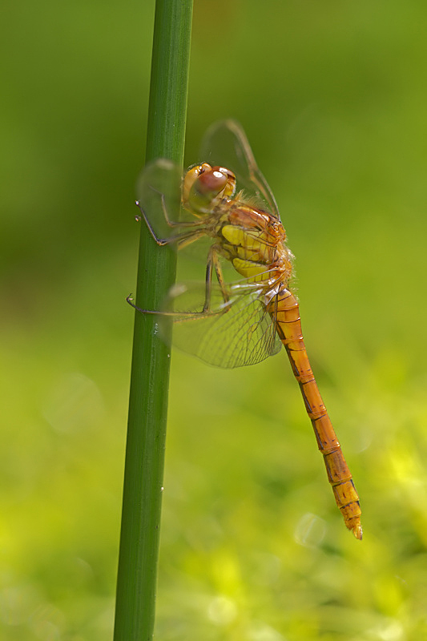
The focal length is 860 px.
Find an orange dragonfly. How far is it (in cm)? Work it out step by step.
Position in the image: (250, 296)
Endpoints: (192, 168), (356, 537)
Apparent span = √((356 − 192)² + (537 − 168)²) = 404 px
Real span ≈ 4.0 cm
Depth = focal length × real span ÷ apparent span = 860 × 4.0 ÷ 404 = 8.5 cm
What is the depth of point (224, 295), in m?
0.085
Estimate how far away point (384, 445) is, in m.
0.101
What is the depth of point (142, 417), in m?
0.061
